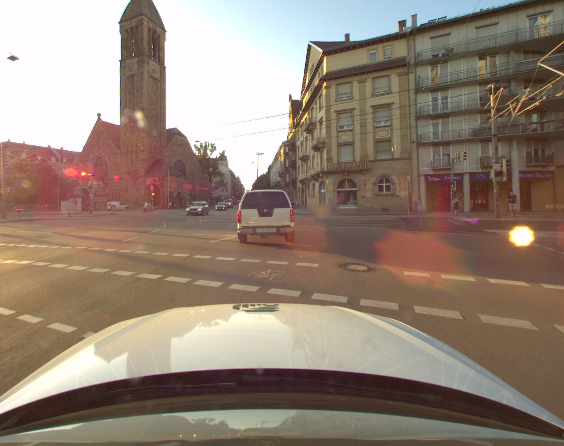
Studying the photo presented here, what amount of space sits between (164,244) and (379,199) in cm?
2694

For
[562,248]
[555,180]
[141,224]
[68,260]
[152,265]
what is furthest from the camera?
[555,180]

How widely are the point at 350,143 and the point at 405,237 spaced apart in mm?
23612

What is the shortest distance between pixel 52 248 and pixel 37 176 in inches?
2678

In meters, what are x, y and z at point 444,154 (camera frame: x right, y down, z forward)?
(16.21, -6.90, 30.13)

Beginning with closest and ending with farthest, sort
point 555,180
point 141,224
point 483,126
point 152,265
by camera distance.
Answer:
point 152,265 < point 141,224 < point 483,126 < point 555,180

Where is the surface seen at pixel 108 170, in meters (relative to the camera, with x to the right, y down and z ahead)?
(-38.98, -11.45, 59.38)

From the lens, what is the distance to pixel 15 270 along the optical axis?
6178mm

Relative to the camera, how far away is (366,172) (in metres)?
32.2

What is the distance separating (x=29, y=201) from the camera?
201 ft

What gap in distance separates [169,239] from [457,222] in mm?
15621

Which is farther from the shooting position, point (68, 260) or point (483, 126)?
point (483, 126)

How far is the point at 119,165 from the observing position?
5820cm

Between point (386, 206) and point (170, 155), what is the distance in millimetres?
53254

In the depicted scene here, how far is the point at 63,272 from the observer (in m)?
6.01

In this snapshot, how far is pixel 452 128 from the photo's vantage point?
29.6 m

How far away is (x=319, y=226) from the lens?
15.6 metres

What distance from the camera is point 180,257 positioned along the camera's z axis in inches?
294

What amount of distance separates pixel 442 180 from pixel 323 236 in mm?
24703

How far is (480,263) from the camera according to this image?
7.05m

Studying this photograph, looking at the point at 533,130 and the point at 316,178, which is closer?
the point at 533,130

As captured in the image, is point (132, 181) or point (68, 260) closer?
point (68, 260)

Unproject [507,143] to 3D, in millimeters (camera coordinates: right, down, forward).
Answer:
(21120, -7561, 28871)
